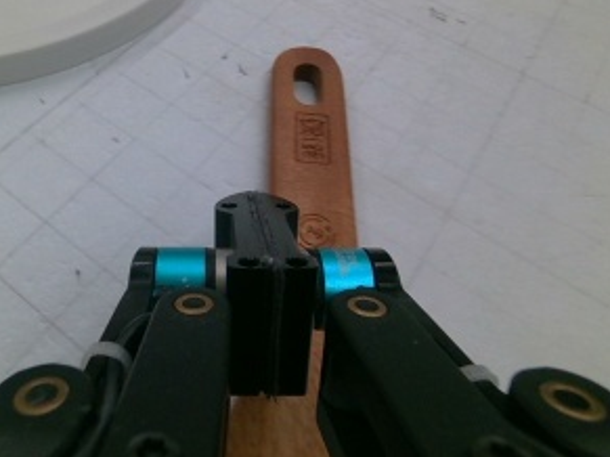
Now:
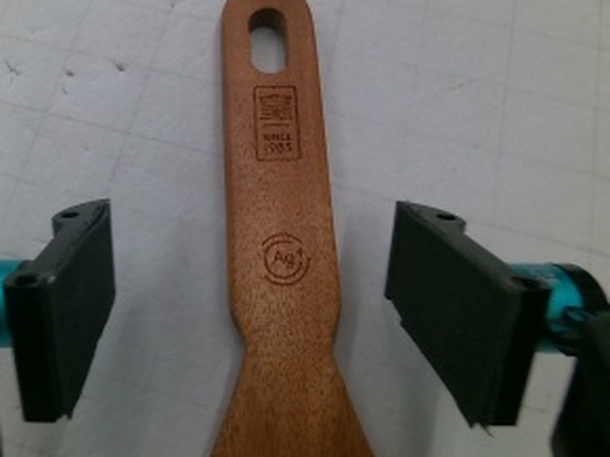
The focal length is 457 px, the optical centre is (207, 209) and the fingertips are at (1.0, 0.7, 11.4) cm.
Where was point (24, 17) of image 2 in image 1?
[260, 43]
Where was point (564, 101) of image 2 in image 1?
out of view
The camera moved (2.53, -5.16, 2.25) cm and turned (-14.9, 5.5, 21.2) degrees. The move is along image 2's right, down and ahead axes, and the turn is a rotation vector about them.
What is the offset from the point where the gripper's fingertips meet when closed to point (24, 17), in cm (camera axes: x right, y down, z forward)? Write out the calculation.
Same point in image 1: (260, 43)
Lens distortion: small
Corrected for the turn = (260, 43) rotated by (14.9, -5.5, -21.2) degrees = (124, -108)
Disparity in y = -108 - 17 = -125 px
Pixels from centre = -108 - 209 = -317 px
Depth = (focal length × move down - pixels from centre × move ahead) / disparity = (457 × (-5.16) - (-317) × 2.25) / (-125) = (-2358.12 - (-713.25)) / (-125) = -1644.87 / (-125) = 13.2 cm
Right of the camera = (x - centre x) × depth / focal length = (24 - 207) × 13.2 / 457 = -5.3 cm
Down from the camera = (y - centre y) × depth / focal length = (17 - 209) × 13.2 / 457 = -5.5 cm
From the fingertips = (right, down, depth) - fingertips = (-5.3, -5.5, 13.2) - (1.0, 0.7, 11.4) = (-6.3, -6.2, 1.8) cm
Between the fingers? no
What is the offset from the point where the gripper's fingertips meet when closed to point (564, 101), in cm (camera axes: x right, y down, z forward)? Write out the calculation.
Same point in image 1: out of view, so can't triangulate
Depth ≈ 12.3 cm
Right of the camera = (x - centre x) × depth / focal length = (564 - 207) × 12.3 / 457 = 9.6 cm
Down from the camera = (y - centre y) × depth / focal length = (101 - 209) × 12.3 / 457 = -2.9 cm
From the fingertips = (right, down, depth) - fingertips = (9.6, -2.9, 12.3) - (1.0, 0.7, 11.4) = (8.6, -3.6, 0.9) cm
Between the fingers? no
